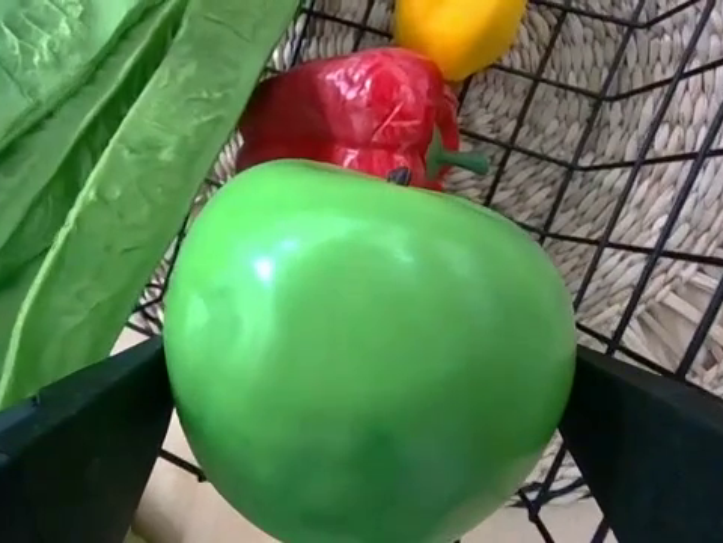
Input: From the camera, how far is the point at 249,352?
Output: Approximately 7.5 centimeters
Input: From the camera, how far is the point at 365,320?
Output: Approximately 7.5 centimeters
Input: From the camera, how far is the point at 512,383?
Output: Approximately 8.0 centimeters
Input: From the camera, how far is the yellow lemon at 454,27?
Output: Approximately 17.1 centimeters
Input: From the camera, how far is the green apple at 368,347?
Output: Approximately 7.4 centimeters
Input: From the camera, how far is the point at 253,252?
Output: Approximately 7.7 centimeters
